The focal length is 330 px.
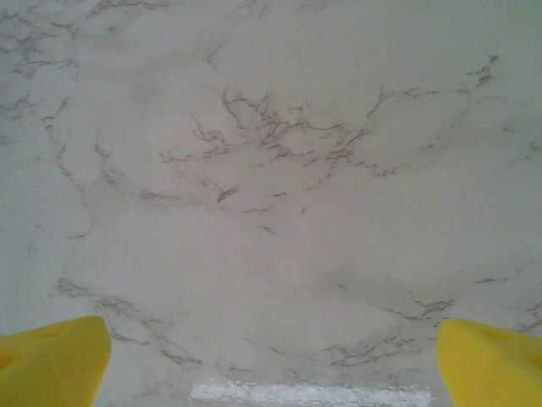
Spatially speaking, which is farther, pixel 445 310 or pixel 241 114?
pixel 241 114

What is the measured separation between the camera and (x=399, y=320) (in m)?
0.174

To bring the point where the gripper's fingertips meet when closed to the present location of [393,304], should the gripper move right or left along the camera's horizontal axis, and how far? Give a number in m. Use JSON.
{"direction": "right", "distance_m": 0.064}

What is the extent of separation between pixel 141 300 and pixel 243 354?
0.256 feet

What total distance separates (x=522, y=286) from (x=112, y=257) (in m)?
0.240

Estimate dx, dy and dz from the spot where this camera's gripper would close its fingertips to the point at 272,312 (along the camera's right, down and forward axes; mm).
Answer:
(0, 26, 101)

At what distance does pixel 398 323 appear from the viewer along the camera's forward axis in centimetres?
17.4

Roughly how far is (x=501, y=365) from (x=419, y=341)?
11.2 centimetres

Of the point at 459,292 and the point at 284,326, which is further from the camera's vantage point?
the point at 284,326

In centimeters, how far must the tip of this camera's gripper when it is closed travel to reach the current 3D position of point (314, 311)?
10.0

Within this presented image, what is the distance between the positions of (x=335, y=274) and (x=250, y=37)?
0.149 meters

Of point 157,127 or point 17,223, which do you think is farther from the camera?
point 17,223

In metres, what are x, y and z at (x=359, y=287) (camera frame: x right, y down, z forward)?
(0.048, 0.044, 0.180)

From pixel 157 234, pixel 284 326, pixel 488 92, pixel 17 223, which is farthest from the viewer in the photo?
pixel 17 223

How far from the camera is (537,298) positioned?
156mm

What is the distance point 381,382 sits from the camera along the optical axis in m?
0.176

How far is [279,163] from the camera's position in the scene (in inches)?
7.66

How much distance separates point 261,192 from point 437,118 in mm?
102

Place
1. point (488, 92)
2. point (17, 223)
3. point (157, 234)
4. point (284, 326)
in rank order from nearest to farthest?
point (488, 92)
point (284, 326)
point (157, 234)
point (17, 223)

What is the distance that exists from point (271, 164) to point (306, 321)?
0.092 metres

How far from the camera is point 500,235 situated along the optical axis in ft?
0.529

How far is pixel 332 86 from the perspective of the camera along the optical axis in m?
0.186

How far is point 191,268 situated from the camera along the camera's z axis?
0.210 m

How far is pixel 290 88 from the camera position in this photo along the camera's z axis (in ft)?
0.634

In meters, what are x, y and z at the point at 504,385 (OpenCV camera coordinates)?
(0.048, 0.037, 0.068)

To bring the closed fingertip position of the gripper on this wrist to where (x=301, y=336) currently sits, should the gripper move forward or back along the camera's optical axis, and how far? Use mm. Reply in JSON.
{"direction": "forward", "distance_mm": 96}

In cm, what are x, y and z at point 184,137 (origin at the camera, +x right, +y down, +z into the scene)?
(-5.6, -4.4, 21.3)
